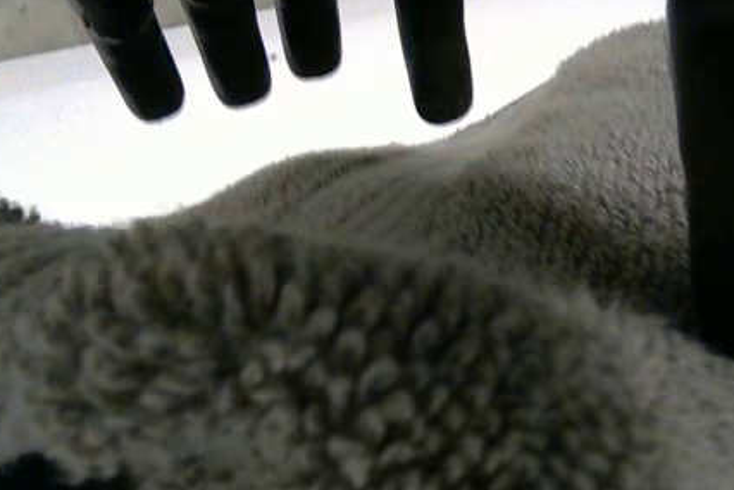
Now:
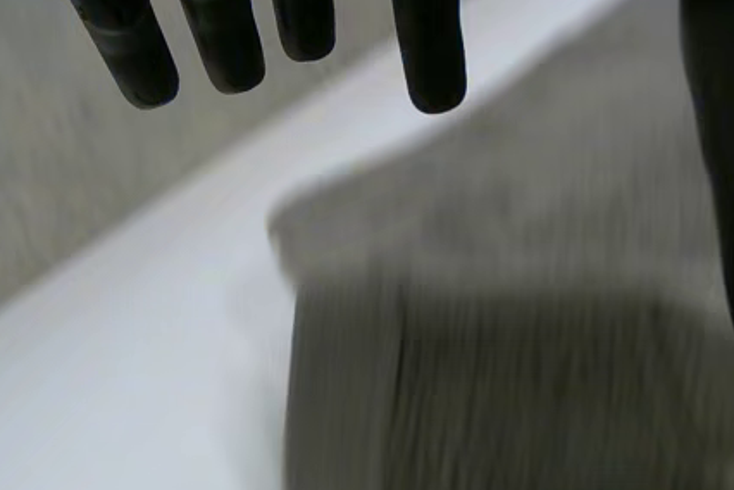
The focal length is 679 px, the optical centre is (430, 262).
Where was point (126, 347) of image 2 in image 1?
out of view
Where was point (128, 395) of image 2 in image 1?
out of view
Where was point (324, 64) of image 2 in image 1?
hidden
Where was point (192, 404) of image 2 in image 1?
out of view
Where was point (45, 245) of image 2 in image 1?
out of view
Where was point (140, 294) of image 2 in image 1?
out of view
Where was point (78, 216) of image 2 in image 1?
out of view
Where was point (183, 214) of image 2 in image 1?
out of view
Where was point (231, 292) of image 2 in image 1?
out of view
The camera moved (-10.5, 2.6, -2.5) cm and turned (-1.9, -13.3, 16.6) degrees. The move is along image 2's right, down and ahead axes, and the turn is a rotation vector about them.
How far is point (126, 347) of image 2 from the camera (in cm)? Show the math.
In image 1: out of view, so can't triangulate
Estimated depth ≈ 43.0 cm
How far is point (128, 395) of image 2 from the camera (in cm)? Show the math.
In image 1: out of view, so can't triangulate
Estimated depth ≈ 38.8 cm
